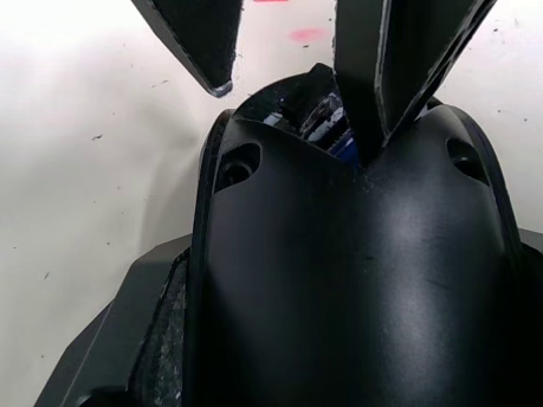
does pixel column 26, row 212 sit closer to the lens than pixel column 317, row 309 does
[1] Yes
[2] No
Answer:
2
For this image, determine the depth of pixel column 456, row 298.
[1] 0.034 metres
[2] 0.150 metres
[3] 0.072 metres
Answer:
3
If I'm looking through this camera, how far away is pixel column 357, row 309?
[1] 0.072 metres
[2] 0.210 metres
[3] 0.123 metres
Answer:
1
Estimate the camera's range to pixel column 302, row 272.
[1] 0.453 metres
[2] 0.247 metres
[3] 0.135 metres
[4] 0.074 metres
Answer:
4
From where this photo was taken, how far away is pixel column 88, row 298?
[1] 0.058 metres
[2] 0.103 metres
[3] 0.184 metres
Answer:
2
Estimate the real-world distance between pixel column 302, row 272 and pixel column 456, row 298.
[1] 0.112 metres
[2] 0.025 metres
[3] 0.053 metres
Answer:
2
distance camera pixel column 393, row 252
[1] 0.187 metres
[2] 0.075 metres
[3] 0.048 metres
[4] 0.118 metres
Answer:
2
